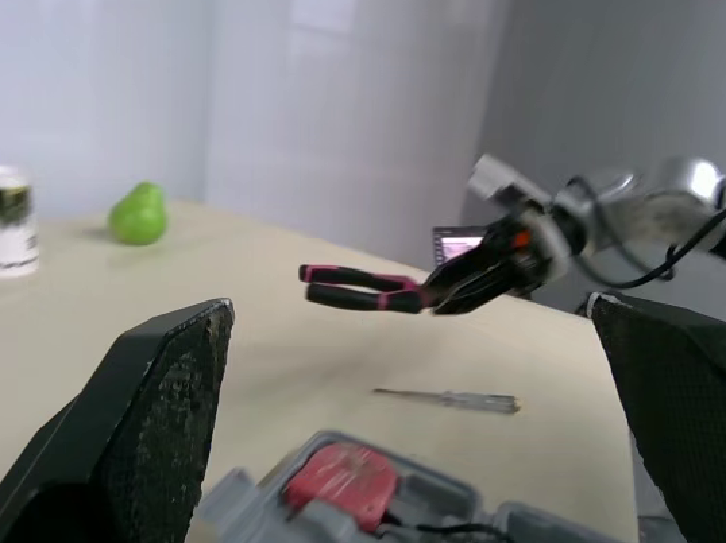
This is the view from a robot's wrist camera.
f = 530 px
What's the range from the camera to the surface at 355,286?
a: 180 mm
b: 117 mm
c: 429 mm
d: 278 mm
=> c
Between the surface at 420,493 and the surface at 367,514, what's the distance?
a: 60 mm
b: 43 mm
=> b
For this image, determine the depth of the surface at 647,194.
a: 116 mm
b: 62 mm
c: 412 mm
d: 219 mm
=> c
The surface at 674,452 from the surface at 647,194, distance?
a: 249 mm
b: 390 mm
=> b
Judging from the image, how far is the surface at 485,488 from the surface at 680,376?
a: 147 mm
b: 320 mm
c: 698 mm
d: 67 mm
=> b
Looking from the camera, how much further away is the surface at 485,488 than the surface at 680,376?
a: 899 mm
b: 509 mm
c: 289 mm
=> c
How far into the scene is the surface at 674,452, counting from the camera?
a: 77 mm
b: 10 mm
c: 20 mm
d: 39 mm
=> a
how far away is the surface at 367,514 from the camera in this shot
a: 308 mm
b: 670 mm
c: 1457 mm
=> a
